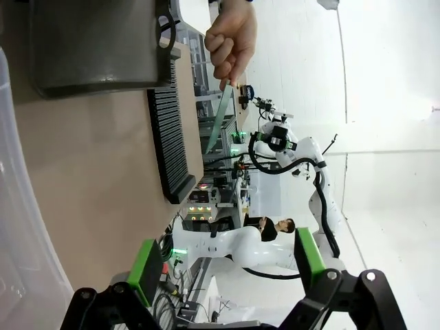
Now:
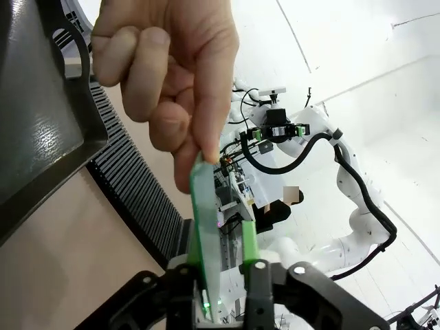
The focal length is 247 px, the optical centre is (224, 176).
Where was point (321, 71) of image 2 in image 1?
[356, 125]
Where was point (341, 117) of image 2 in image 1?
[357, 174]
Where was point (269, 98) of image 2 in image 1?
[280, 118]
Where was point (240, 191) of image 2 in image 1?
[240, 196]
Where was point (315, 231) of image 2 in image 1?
hidden
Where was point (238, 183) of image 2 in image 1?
[241, 189]
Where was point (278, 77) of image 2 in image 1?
[316, 115]
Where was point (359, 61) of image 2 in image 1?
[394, 130]
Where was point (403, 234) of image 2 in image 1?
hidden
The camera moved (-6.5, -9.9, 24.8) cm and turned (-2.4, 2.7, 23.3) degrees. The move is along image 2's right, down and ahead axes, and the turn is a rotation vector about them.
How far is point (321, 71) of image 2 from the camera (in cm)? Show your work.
Match in image 1: (356, 125)
Lens distortion: too large to triangulate
Estimated depth ~ 381.3 cm
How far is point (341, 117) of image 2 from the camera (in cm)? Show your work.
Match in image 1: (357, 174)
Lens distortion: too large to triangulate
Estimated depth ~ 418.8 cm
